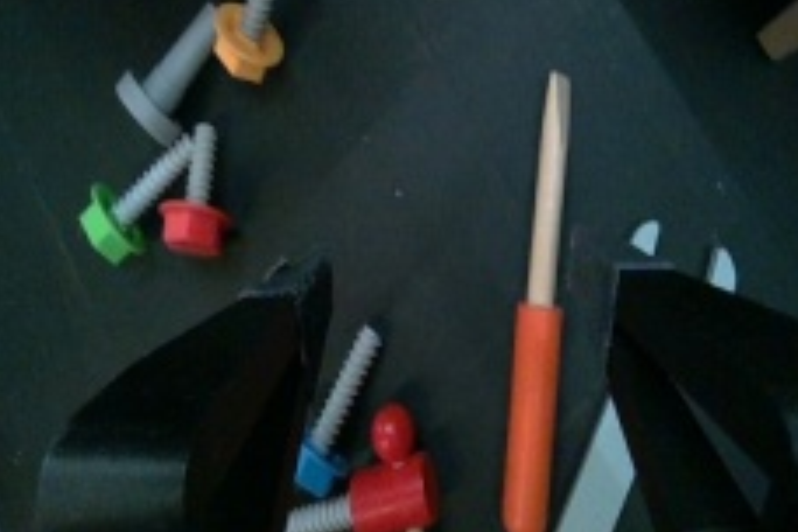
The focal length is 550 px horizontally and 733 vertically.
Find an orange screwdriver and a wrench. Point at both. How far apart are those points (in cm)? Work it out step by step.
Orange screwdriver: at (540, 323), depth ≈ 23.9 cm
Wrench: at (600, 495), depth ≈ 23.9 cm
Offset in the image plane ≈ 6.3 cm
Depth offset = 23.9 − 23.9 = 0.0 cm
Straight-line distance = √(offset in the image plane² + depth offset²) = √(6.3² + 0.0²) = 6.3 cm
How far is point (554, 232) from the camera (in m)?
0.241
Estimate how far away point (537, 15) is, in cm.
25.6
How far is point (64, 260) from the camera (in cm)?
30.9
